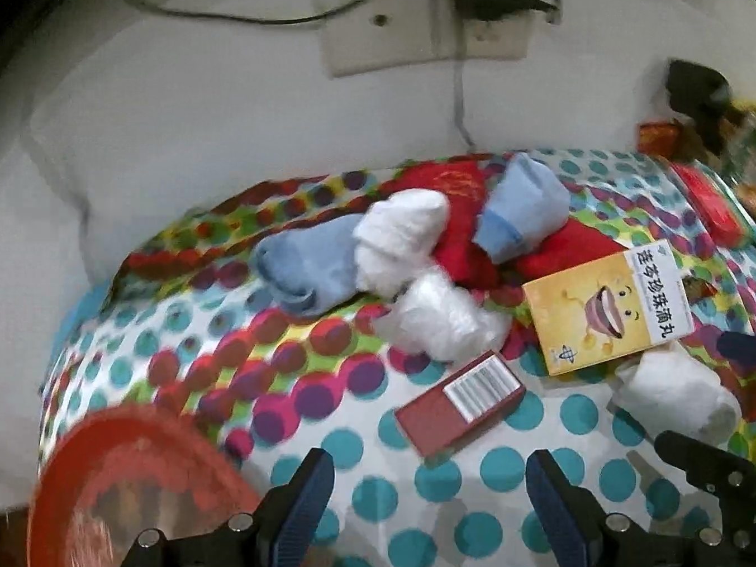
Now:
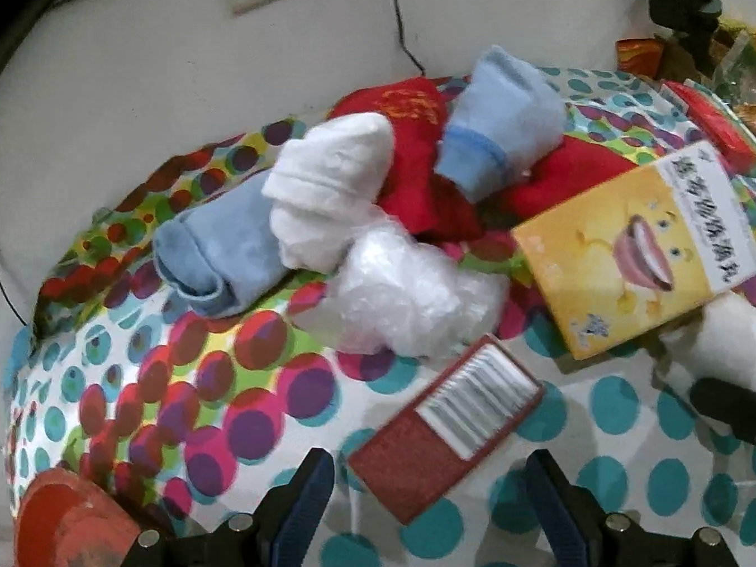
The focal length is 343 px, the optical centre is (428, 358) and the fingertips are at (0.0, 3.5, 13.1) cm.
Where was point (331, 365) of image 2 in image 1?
[383, 360]
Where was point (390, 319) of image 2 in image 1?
[431, 332]
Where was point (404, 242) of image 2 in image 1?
[446, 284]
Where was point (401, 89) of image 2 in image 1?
[455, 171]
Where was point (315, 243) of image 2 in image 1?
[386, 276]
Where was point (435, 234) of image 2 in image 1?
[468, 282]
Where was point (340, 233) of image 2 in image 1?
[404, 272]
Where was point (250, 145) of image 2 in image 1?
[329, 186]
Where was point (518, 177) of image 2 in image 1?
[529, 249]
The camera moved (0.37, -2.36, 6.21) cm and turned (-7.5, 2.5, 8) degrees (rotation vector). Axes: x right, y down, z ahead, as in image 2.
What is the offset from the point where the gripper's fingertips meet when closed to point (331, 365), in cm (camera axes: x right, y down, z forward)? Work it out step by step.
In image 1: (383, 360)
Lens distortion: small
With the camera's turn undone = (383, 360) rotated by (7.5, -2.5, -8) degrees = (365, 322)
Disparity in y = 322 − 365 = -43 px
Pixels from centre = 322 − 358 = -36 px
Depth = (focal length × move down − pixels from centre × move ahead) / disparity = (343 × (-2.36) − (-36) × 6.21) / (-43) = (-809.48 − (-223.56)) / (-43) = -585.92 / (-43) = 13.6 cm
Right of the camera = (x − centre x) × depth / focal length = (331 − 428) × 13.6 / 343 = -3.8 cm
Down from the camera = (y − centre y) × depth / focal length = (365 − 358) × 13.6 / 343 = 0.3 cm
From the fingertips = (right, down, depth) − fingertips = (-3.8, 0.3, 13.6) − (0.0, 3.5, 13.1) = (-3.8, -3.2, 0.5) cm
Between the fingers? no
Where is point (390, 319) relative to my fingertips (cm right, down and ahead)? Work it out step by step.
In image 1: (431, 332)
Lens distortion: small
With the camera's turn undone = (431, 332) rotated by (7.5, -2.5, -8) degrees = (409, 287)
Disparity in y = 287 − 319 = -32 px
Pixels from centre = 287 − 358 = -71 px
Depth = (focal length × move down − pixels from centre × move ahead) / disparity = (343 × (-2.36) − (-71) × 6.21) / (-32) = (-809.48 − (-440.91)) / (-32) = -368.57 / (-32) = 11.5 cm
Right of the camera = (x − centre x) × depth / focal length = (390 − 428) × 11.5 / 343 = -1.3 cm
Down from the camera = (y − centre y) × depth / focal length = (319 − 358) × 11.5 / 343 = -1.3 cm
From the fingertips = (right, down, depth) − fingertips = (-1.3, -1.3, 11.5) − (0.0, 3.5, 13.1) = (-1.3, -4.8, -1.6) cm
Between the fingers? no
